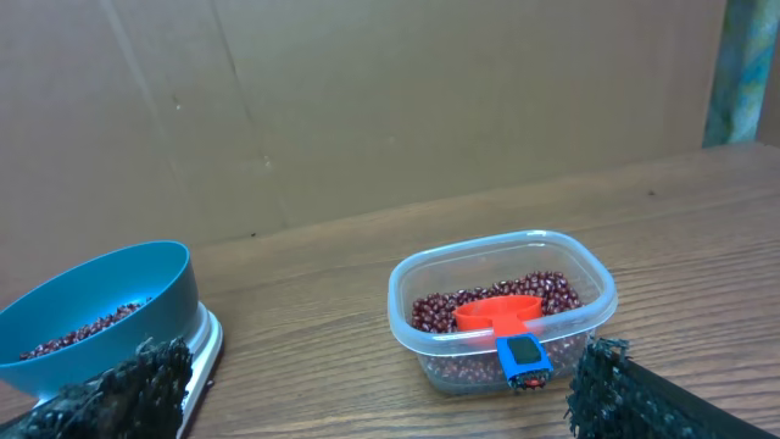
the orange scoop lateral side vs the fingertips ... Right.
the blue bowl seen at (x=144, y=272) side relative to gripper (left/right) ... Left.
distance from camera to the blue bowl ... 43 centimetres.
the orange scoop forward offset from the jaw tips along the gripper's pointing direction ... 14 centimetres.
